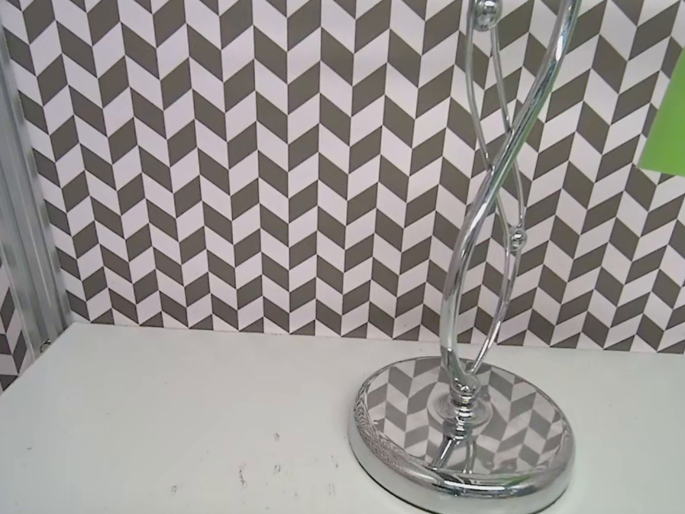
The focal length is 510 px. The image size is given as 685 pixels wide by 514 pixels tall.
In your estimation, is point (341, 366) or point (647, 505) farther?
point (341, 366)

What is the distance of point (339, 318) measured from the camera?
47.5 centimetres

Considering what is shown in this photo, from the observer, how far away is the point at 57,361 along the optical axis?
39.4cm

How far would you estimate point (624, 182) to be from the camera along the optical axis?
1.480ft

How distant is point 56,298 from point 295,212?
236 millimetres

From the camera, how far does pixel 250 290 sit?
18.48 inches

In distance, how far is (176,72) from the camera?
429mm

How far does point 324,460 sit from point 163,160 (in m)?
0.275

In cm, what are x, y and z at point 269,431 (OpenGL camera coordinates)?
(-4.9, -11.3, -33.5)

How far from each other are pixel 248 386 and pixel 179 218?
6.40 inches

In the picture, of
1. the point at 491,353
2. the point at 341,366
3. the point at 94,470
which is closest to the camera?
the point at 94,470

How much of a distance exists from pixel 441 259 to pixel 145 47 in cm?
28.6

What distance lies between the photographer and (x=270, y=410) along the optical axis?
0.355 metres

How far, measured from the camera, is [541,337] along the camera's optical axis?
482 mm

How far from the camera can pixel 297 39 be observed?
42.3cm

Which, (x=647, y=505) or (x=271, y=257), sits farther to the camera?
(x=271, y=257)

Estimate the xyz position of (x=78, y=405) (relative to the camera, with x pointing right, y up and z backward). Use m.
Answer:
(-0.192, -0.101, -0.348)

